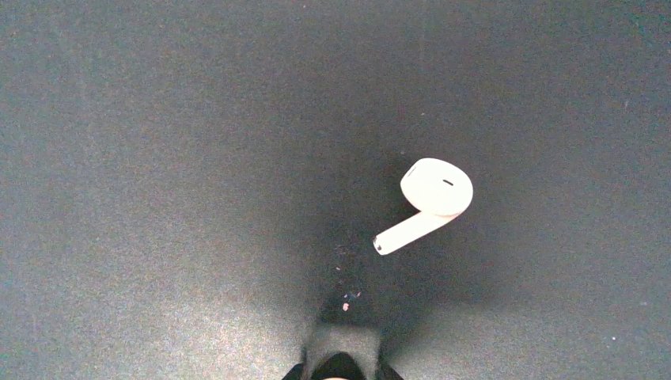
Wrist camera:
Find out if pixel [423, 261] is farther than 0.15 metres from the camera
Nope.
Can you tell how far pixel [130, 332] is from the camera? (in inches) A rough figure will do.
4 inches.
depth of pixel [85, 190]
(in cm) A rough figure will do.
11 centimetres.
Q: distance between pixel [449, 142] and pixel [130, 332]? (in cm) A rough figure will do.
12 centimetres.
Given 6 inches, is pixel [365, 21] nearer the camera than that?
Yep.
